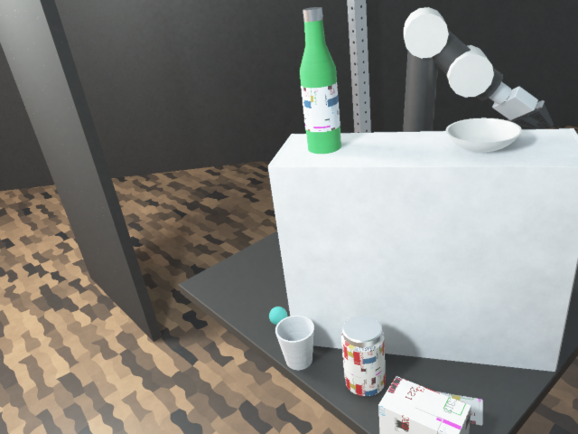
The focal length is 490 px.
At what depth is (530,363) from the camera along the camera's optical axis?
0.887m

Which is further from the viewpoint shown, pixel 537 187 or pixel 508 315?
pixel 508 315

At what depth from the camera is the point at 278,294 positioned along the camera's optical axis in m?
1.172

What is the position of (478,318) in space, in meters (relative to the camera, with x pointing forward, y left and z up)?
(0.869, -0.334, -0.180)

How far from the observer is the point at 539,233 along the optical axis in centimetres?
76.0

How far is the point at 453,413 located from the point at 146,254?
2.156 metres

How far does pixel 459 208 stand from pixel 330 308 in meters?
0.318

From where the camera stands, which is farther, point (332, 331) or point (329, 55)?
point (332, 331)

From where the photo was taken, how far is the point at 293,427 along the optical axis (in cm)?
158.8

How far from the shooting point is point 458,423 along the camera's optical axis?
726mm

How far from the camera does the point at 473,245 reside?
0.800 m

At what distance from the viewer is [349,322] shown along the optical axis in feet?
2.830

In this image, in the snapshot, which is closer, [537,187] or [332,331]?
[537,187]

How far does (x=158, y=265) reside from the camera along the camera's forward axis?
2.534 m

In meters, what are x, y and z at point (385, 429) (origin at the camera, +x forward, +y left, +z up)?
(0.791, -0.155, -0.342)

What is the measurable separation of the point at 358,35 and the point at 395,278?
7.228 ft

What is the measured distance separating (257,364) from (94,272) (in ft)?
3.325
